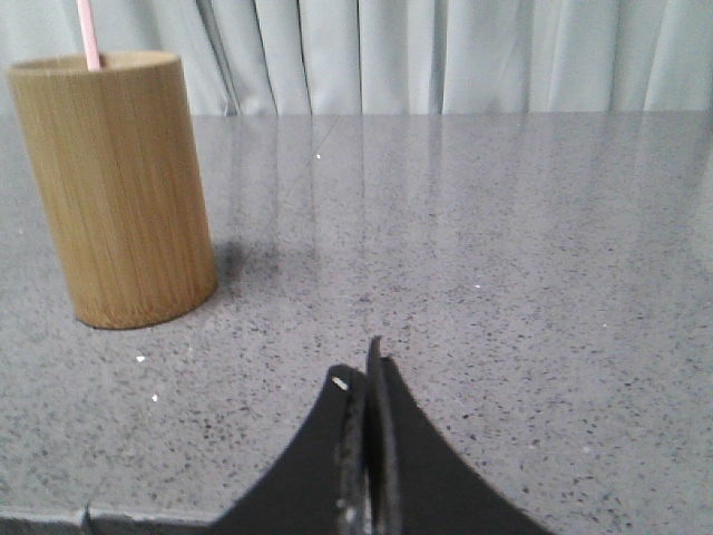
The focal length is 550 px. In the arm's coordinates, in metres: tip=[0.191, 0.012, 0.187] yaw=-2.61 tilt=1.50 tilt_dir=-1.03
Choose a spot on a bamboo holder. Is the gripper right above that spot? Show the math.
Bamboo holder: at (109, 142)
Where the gripper would land: below the image
Offset right in the image ≈ -0.114 m
Offset up in the image ≈ 0.159 m
Image right, in the arm's axes = (cos(yaw), sin(yaw)) = (cos(-2.61), sin(-2.61)) = (-0.862, -0.507)
Image up, in the arm's axes = (-sin(yaw), cos(yaw)) = (0.507, -0.862)
Move = offset right × image right + offset up × image up = -0.114 × (-0.862, -0.507) + 0.159 × (0.507, -0.862) = (0.179, -0.079) m
Goal = tip + move = (0.191, 0.012) + (0.179, -0.079) = (0.370, -0.067) m
Distance to move = √(0.179² + (-0.079)²) = 0.196 m
Lined up (within 0.02 m)? 0.196 ≥ 0.02, so no
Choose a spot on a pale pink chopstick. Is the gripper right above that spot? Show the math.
Pale pink chopstick: at (87, 45)
Where the gripper would land: below the image
Offset right in the image ≈ -0.141 m
Offset up in the image ≈ 0.221 m
Image right, in the arm's axes = (cos(yaw), sin(yaw)) = (cos(-2.61), sin(-2.61)) = (-0.862, -0.507)
Image up, in the arm's axes = (-sin(yaw), cos(yaw)) = (0.507, -0.862)
Move = offset right × image right + offset up × image up = -0.141 × (-0.862, -0.507) + 0.221 × (0.507, -0.862) = (0.234, -0.119) m
Goal = tip + move = (0.191, 0.012) + (0.234, -0.119) = (0.425, -0.107) m
Distance to move = √(0.234² + (-0.119)²) = 0.263 m
Lined up (within 0.02 m)? 0.263 ≥ 0.02, so no
